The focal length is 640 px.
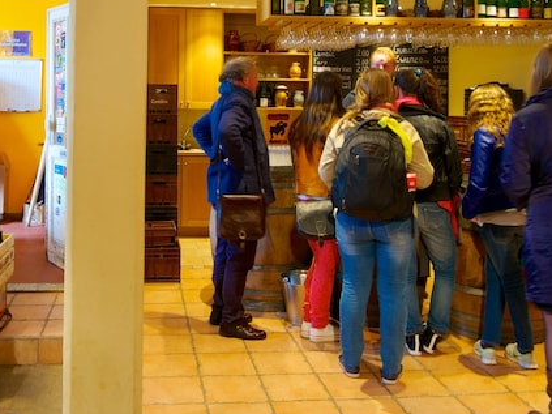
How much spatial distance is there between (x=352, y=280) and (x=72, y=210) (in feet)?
5.34

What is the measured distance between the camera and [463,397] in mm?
3517

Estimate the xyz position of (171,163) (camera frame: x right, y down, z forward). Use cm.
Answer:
(-90, -37, 539)

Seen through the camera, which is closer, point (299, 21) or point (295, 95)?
point (299, 21)

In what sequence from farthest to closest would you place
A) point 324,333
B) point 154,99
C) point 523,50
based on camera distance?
1. point 523,50
2. point 154,99
3. point 324,333

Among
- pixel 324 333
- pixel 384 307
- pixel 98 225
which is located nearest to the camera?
pixel 98 225

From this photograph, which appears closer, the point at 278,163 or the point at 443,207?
the point at 443,207

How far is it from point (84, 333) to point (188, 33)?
502 cm

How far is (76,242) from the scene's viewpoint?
2.42 meters

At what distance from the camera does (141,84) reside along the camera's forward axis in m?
2.42

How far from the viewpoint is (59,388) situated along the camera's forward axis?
146 inches

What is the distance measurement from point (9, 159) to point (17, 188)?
0.40 m

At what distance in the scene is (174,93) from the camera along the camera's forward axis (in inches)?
213

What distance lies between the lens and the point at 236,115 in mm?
3857

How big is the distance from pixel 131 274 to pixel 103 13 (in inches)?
40.2

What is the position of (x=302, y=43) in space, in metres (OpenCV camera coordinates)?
(0.24, -1.60, 6.25)

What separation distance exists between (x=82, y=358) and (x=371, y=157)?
1.66 metres

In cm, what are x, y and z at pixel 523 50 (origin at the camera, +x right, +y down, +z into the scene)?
(264, -171, 723)

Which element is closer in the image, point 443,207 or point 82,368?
point 82,368

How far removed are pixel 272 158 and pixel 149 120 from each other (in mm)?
1124

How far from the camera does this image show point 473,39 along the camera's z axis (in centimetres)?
633

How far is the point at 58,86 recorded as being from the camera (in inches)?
214

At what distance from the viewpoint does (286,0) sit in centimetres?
556
